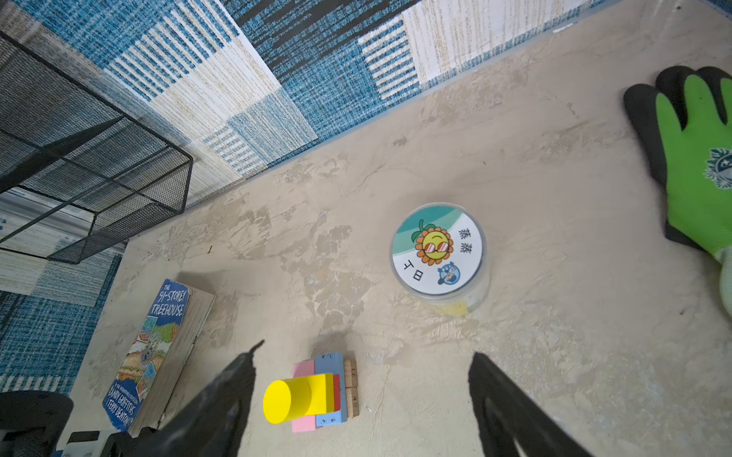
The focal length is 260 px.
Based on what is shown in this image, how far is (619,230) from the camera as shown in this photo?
0.243 m

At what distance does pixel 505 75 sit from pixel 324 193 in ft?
1.038

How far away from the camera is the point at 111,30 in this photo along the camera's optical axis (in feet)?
1.145

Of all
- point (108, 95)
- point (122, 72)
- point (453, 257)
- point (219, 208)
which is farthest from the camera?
point (219, 208)

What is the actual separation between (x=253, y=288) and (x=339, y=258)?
156 mm

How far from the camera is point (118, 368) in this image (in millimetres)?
471

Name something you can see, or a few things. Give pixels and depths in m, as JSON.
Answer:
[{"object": "yellow jar", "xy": [438, 253], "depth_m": 0.217}, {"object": "yellow cylinder", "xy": [283, 401], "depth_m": 0.217}]

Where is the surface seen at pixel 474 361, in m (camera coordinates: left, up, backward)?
(-0.041, -0.046, -0.093)

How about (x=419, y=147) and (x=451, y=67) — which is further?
(x=451, y=67)

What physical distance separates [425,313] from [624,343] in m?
0.163

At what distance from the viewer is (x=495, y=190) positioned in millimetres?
309

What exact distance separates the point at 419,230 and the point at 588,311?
0.538 feet

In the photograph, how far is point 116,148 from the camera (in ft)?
1.547

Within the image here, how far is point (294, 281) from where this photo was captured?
38.2 cm

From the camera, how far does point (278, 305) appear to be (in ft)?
1.230

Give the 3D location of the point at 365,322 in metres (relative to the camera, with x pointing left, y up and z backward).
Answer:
(-0.003, -0.109, -0.310)

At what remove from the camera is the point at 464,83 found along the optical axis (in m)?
0.400

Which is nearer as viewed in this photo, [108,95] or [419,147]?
[419,147]
